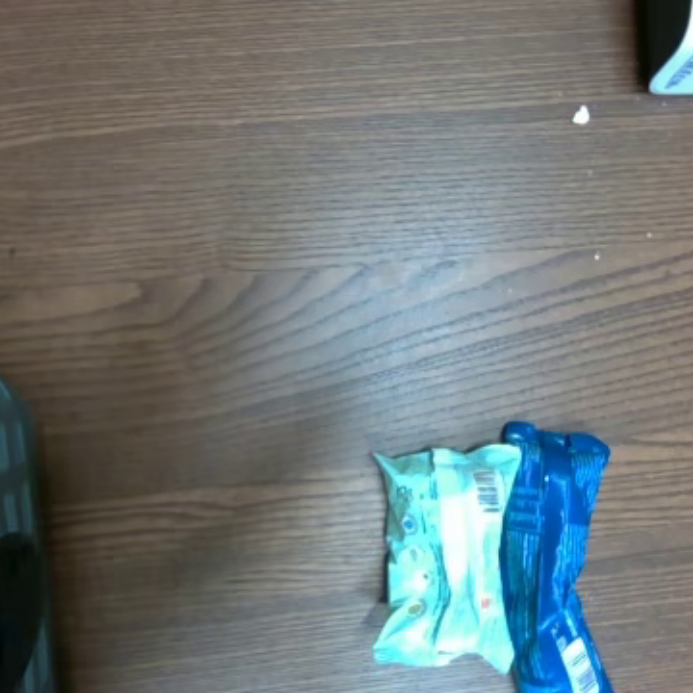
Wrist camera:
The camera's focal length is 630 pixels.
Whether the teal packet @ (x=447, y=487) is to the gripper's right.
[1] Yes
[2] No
1
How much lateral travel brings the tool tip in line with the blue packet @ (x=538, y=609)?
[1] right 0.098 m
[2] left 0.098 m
1
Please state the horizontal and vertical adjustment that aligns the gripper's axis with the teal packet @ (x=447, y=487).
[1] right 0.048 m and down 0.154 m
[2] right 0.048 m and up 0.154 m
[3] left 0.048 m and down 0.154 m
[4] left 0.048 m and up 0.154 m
1
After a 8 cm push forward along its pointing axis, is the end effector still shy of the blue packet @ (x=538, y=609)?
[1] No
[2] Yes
2
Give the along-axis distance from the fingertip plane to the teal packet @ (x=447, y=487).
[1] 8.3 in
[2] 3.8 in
1
